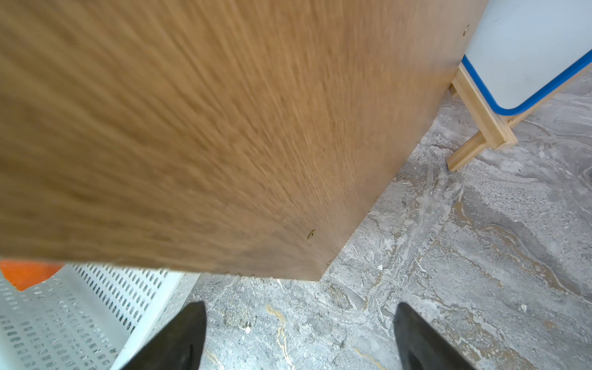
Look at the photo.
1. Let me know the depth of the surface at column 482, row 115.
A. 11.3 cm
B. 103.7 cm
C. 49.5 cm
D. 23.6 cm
D
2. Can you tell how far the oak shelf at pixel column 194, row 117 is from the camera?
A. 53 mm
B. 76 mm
A
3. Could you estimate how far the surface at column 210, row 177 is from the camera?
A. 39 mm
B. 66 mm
B
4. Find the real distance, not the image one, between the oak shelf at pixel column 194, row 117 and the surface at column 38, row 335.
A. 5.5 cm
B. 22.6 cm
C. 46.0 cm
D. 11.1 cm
C
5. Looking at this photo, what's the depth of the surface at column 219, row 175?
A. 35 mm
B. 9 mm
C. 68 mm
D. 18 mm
C
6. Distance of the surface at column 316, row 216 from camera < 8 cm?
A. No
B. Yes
A
